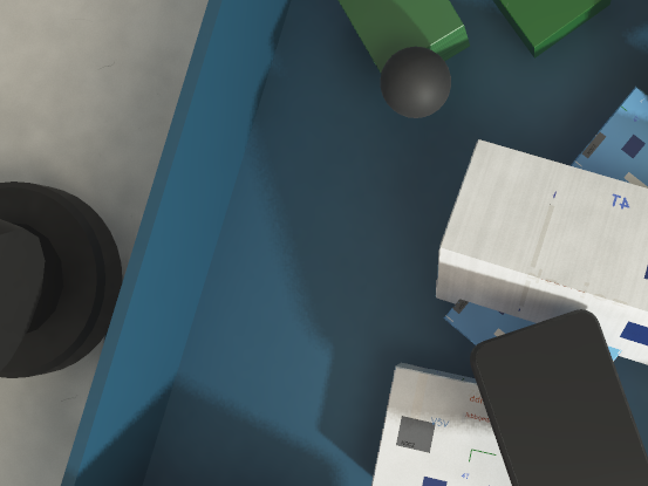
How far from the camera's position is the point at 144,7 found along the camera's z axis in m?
0.700

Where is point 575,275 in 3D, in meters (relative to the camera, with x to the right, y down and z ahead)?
(0.131, 0.017, 0.546)

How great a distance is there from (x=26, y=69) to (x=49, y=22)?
0.035 metres

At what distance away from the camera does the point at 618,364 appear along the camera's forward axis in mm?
629

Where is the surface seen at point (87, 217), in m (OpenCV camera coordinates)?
(-0.149, -0.016, 0.674)

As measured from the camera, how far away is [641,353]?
0.587m

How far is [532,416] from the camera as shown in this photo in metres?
0.537

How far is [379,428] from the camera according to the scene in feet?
2.153

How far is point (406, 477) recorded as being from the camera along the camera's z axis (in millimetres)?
623

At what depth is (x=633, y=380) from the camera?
627 millimetres

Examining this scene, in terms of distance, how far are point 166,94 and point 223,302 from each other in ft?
0.462

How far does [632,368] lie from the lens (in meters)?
0.627

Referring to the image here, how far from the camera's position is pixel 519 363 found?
54.1 centimetres

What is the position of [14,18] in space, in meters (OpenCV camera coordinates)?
(-0.206, -0.150, 0.718)
